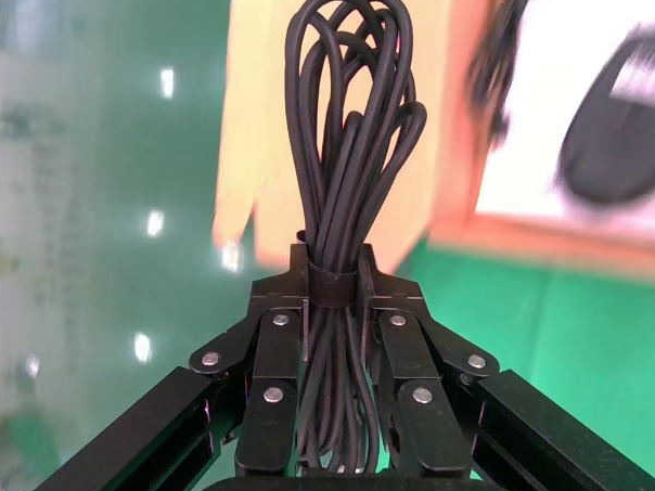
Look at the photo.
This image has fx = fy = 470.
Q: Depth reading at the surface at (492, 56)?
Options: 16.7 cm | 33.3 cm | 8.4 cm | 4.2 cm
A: 33.3 cm
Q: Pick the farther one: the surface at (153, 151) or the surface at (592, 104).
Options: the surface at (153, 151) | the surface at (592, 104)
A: the surface at (153, 151)
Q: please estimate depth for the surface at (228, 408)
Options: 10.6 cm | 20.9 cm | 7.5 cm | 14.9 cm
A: 10.6 cm
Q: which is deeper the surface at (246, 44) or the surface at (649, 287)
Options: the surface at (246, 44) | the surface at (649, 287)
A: the surface at (246, 44)
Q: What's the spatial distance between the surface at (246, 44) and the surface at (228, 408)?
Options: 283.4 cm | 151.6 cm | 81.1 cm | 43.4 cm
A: 43.4 cm
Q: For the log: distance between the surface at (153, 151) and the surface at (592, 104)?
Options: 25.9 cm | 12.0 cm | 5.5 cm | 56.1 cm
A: 56.1 cm
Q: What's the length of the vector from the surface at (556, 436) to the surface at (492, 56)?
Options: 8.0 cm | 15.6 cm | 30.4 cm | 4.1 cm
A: 30.4 cm
